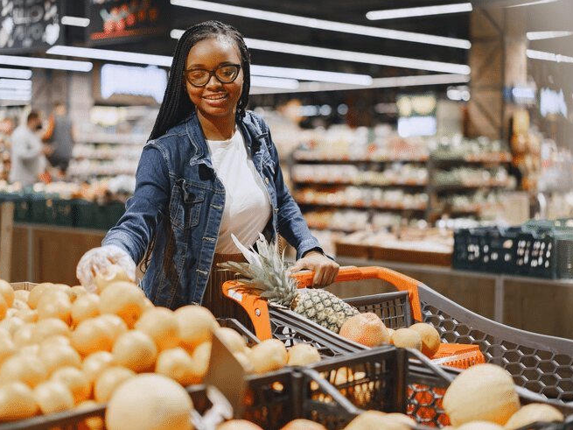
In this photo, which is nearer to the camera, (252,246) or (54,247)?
(252,246)

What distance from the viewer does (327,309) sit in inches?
83.4

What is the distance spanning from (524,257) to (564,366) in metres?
2.85

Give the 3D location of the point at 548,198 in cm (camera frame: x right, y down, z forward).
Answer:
(481, -30, 1373)

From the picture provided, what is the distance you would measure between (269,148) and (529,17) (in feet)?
34.6

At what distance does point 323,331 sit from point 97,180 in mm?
14353

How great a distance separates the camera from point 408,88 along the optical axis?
2645 centimetres

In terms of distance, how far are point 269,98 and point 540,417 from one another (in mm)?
27932

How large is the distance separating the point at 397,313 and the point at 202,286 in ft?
2.13

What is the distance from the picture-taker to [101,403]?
1284 millimetres

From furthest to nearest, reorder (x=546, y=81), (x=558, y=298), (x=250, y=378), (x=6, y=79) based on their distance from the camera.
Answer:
(x=6, y=79) > (x=546, y=81) > (x=558, y=298) > (x=250, y=378)

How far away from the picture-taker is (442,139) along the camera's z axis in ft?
34.5

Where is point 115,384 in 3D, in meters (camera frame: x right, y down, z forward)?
(-0.30, 0.29, 1.30)

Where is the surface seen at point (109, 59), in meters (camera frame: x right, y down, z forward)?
(-3.49, -3.08, 14.76)

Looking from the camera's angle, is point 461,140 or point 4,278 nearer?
point 4,278

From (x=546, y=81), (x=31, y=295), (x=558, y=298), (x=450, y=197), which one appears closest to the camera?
(x=31, y=295)

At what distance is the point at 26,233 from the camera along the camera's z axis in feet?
24.4

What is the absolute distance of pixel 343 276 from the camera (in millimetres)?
2491

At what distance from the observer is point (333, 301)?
7.03 feet

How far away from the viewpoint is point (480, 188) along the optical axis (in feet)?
36.4

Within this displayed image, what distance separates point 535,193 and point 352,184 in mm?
3631

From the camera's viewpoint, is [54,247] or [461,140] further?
[461,140]

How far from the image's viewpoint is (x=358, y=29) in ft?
44.5
